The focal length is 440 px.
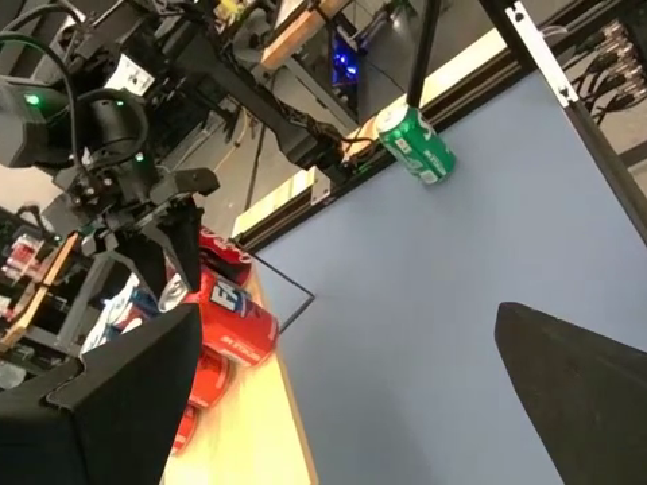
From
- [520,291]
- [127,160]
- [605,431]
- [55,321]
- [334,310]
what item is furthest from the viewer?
[55,321]

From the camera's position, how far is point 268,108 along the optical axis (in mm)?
707

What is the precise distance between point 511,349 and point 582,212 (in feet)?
1.607

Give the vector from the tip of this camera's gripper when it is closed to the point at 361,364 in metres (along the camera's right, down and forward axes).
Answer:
(0.046, 0.150, 0.500)

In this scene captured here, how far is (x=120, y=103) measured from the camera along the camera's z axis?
1.306 feet

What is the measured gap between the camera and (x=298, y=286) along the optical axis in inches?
31.76

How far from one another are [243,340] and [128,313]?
0.488 ft

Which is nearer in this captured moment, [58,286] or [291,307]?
[291,307]

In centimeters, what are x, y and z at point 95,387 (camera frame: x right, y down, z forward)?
(-3.4, 2.2, 6.3)

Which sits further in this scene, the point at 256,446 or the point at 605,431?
the point at 256,446

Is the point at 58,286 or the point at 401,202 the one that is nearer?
the point at 401,202

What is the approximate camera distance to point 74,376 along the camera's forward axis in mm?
67

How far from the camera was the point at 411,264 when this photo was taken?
2.152 feet

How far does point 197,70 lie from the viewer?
627mm

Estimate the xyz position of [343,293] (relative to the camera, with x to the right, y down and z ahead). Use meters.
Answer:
(0.031, 0.084, 0.724)

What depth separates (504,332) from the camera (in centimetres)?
10.5

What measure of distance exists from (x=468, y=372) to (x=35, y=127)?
1.625 ft

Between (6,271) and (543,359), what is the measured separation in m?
4.051

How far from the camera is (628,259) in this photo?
45.2 centimetres

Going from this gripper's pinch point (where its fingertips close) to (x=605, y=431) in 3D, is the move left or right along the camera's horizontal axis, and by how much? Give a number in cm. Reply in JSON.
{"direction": "right", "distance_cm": 4.1}

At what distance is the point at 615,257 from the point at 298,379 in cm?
45.0

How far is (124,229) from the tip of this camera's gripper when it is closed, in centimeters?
35.0

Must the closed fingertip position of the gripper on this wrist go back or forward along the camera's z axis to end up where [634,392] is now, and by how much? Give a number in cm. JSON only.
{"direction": "back", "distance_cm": 4.1}

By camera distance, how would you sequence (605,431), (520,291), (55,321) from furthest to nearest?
(55,321)
(520,291)
(605,431)

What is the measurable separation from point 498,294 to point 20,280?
3.762 meters

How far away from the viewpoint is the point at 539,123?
0.646 metres

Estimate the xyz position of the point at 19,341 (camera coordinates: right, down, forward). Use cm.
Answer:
(-220.6, 71.9, 305.1)
